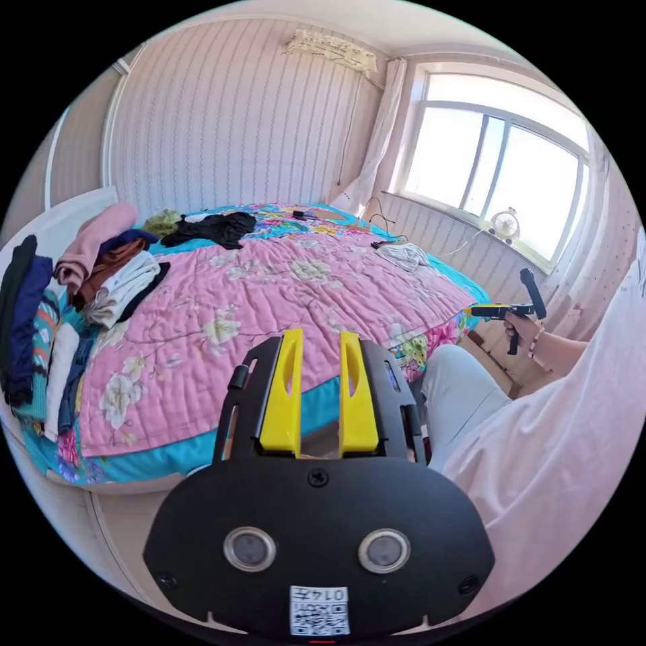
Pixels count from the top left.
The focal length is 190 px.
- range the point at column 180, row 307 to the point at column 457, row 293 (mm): 1114
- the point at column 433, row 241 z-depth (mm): 1573
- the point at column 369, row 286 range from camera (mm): 659
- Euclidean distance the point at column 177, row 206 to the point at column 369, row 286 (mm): 1983
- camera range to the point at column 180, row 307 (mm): 441
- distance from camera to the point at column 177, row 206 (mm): 1244
